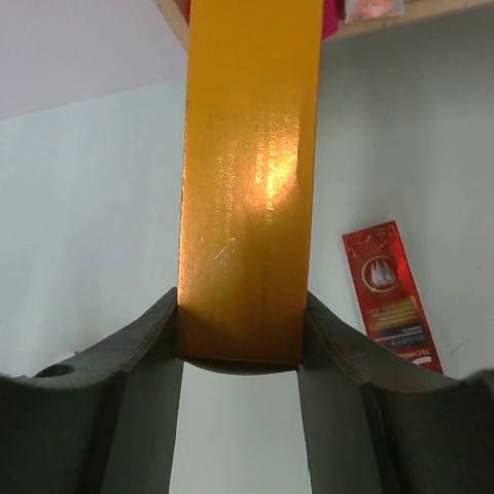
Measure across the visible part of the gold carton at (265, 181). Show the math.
Real size ≈ 3.8 cm
Edges: (183, 177), (311, 184)
Apparent size = √((311 − 183)² + (184 − 177)²) = 128 px
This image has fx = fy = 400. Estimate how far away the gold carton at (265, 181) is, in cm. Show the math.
Depth = focal length × real size ÷ apparent size = 400 × 3.8 ÷ 128 = 11.9 cm
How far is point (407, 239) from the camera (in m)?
0.424
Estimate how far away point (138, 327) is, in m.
0.103
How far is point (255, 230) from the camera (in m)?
0.119
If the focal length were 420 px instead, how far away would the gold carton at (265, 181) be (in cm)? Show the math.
Depth = focal length × real size ÷ apparent size = 420 × 3.8 ÷ 128 = 12.5 cm
